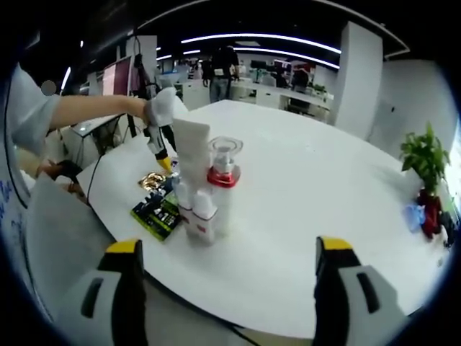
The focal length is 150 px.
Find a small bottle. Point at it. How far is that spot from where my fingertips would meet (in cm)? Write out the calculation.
Where the fingertips would meet: pixel (242, 234), depth ≈ 12.8 cm
Small bottle: pixel (204, 210), depth ≈ 18.3 cm
Ahead = object depth - fingertip depth = 18.3 - 12.8 = 5.5 cm
Right of the fingertips ≈ -4.3 cm
Down from the fingertips ≈ -0.8 cm
Distance = √(ahead² + right² + down²) = √(5.5² + (-4.3)² + (-0.8)²) = 7.0 cm
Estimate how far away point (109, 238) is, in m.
0.212
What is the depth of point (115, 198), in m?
0.291
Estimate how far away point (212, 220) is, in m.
0.199
